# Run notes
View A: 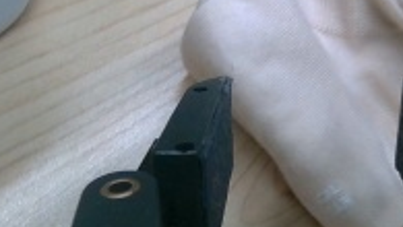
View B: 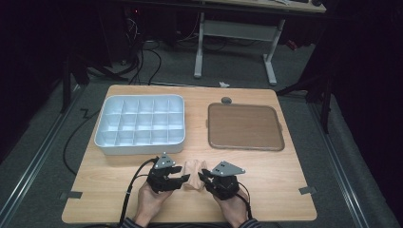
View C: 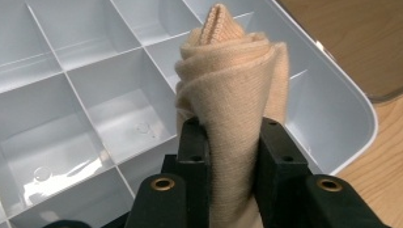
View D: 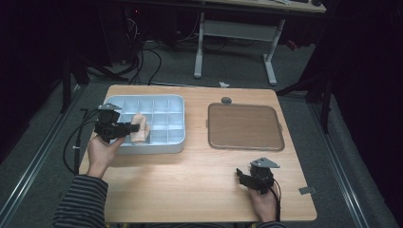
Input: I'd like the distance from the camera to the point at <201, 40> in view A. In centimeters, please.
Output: ~11.8 centimetres
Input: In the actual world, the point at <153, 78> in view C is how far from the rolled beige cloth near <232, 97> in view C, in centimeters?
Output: ~15.9 centimetres
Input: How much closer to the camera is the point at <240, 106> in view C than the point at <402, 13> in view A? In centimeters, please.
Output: 3.2 centimetres
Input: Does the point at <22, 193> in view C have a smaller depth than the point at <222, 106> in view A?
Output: no
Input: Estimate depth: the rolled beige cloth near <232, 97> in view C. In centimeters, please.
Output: ~8.3 centimetres
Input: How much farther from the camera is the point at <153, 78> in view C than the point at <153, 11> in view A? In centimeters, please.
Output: 6.1 centimetres
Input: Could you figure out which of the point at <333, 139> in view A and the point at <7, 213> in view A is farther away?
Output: the point at <7, 213> in view A
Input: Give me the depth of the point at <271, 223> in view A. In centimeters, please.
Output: ~13.6 centimetres
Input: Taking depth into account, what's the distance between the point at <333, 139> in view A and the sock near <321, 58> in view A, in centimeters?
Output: ~2.3 centimetres
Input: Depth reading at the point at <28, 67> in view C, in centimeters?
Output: ~25.5 centimetres
